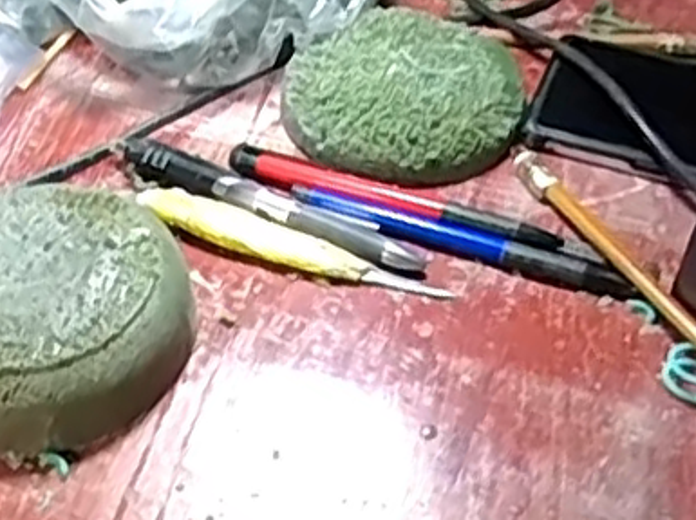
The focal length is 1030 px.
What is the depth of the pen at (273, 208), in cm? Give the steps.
Opposite edges: (120, 149), (426, 268)
Physical size across the view ~ 13.6 cm
Size in pixels = sqrt((426 - 120)**2 + (268 - 149)**2) = 328 px
Depth = focal length * physical size / size in pixels = 1030 * 13.6 / 328 = 42.7 cm
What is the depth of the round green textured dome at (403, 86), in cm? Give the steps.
Opposite edges: (280, 96), (526, 96)
Physical size across the view ~ 11.1 cm
Size in pixels = 526 - 280 = 246 px
Depth = focal length * physical size / size in pixels = 1030 * 11.1 / 246 = 46.5 cm
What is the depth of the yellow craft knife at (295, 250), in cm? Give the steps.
Opposite edges: (153, 187), (444, 299)
Physical size across the view ~ 12.5 cm
Size in pixels = sqrt((444 - 153)**2 + (299 - 187)**2) = 312 px
Depth = focal length * physical size / size in pixels = 1030 * 12.5 / 312 = 41.3 cm
